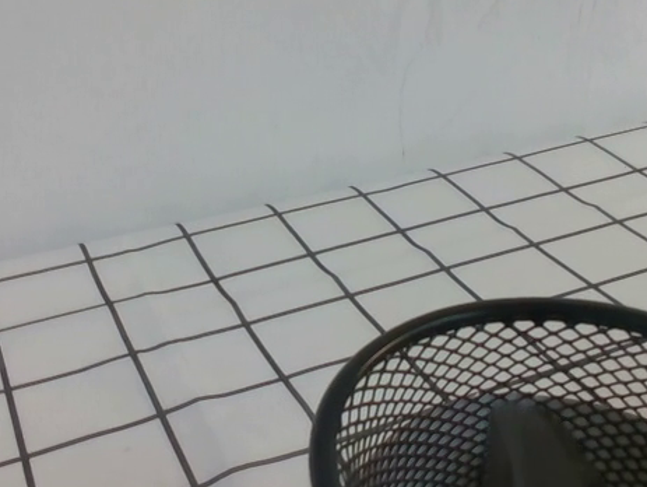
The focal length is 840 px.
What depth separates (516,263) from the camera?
1.274 ft

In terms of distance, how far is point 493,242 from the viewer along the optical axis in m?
0.405

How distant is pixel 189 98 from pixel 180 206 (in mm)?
57

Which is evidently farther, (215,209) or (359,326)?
(215,209)

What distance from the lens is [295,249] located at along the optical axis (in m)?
0.405

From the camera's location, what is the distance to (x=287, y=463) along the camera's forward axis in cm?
27.8

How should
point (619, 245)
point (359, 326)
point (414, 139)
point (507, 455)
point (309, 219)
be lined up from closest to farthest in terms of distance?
point (507, 455) → point (359, 326) → point (619, 245) → point (309, 219) → point (414, 139)

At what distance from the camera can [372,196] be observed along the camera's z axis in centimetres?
45.2

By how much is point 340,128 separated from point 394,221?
0.060 metres

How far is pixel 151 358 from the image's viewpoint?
0.331 m

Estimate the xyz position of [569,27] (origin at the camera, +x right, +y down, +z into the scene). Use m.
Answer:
(0.132, -0.116, 0.476)

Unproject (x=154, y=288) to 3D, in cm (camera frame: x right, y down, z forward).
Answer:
(-7.6, 2.0, 37.7)

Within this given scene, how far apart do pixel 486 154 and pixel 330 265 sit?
14.9 cm

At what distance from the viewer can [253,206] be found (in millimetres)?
448

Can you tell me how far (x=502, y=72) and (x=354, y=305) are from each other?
182mm

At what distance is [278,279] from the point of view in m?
0.383

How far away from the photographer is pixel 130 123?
402mm

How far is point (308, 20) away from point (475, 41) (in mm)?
97

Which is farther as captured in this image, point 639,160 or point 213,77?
point 639,160

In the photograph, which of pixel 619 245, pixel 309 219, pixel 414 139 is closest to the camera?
pixel 619 245

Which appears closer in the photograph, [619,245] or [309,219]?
[619,245]

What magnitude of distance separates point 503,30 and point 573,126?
8.4cm

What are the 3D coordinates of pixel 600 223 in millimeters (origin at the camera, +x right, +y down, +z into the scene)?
(133, -9, 419)
